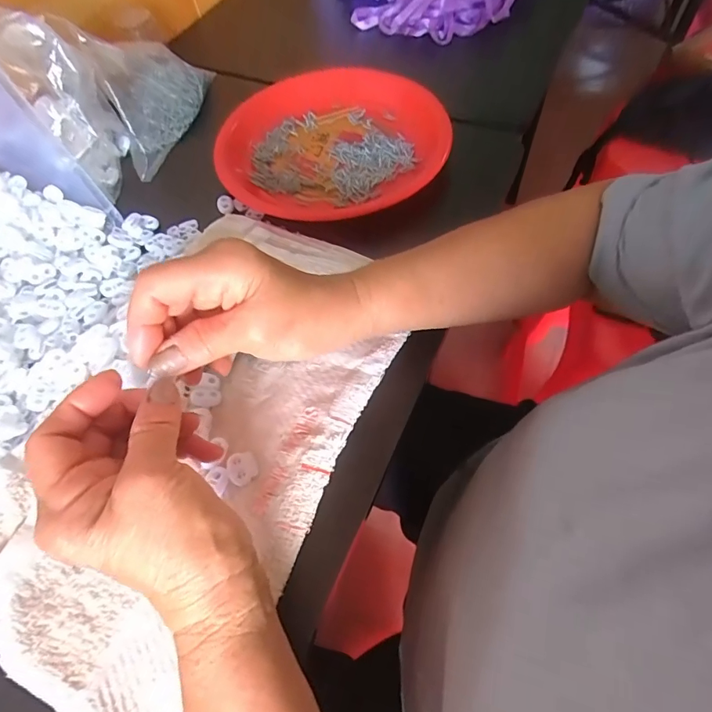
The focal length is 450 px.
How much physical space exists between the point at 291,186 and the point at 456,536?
0.35m

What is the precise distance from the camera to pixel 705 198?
0.842ft

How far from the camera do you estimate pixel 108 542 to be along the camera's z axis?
0.19 m

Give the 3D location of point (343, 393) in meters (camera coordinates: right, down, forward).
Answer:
(-0.009, 0.026, 0.315)

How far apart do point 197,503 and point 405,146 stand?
0.40 metres

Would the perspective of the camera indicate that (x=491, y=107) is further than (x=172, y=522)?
Yes

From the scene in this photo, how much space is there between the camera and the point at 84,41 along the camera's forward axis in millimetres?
396

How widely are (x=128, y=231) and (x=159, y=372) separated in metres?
0.24

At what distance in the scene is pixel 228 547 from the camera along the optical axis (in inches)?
8.25

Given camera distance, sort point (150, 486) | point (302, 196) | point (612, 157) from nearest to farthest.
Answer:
1. point (150, 486)
2. point (302, 196)
3. point (612, 157)

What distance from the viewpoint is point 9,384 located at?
33.2 centimetres

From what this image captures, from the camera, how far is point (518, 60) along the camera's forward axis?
70.1 cm

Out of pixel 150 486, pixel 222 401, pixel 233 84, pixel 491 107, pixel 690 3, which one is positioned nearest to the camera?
pixel 150 486

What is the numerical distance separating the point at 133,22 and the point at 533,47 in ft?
1.83

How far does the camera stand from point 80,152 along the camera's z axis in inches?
16.04

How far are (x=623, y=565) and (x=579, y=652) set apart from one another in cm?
4.0

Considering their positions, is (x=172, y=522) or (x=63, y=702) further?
(x=63, y=702)

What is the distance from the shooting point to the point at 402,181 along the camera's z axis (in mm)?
433

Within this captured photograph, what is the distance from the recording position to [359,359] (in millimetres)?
331

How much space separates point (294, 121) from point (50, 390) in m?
0.36

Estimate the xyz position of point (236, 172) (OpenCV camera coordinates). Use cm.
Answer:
(-11.1, -17.1, 41.4)

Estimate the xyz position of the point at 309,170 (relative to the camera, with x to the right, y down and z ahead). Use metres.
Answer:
(-0.047, -0.188, 0.451)

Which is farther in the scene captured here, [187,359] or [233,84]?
[233,84]
